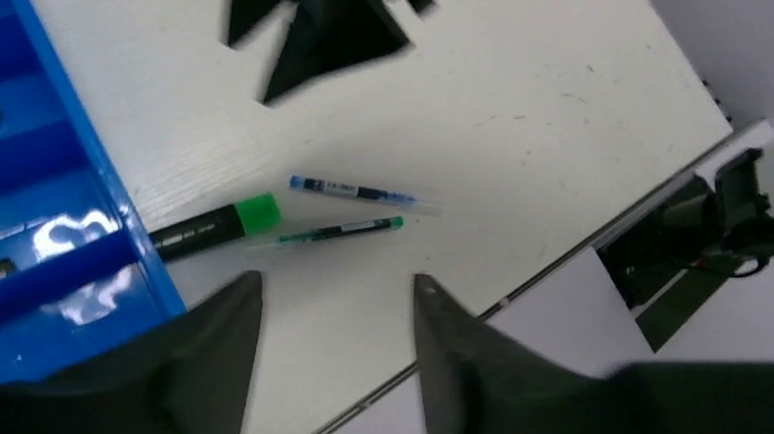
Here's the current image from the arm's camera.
Q1. Looking at this photo, what's the depth of the blue tray @ 89,286?
A1. approximately 35.1 cm

Q2. Give the straight-line distance between the green cap @ 259,214 and the tool tip.
A2. approximately 25.6 cm

Q3. To center the gripper on the blue tray @ 89,286, go left or right?
A3. left

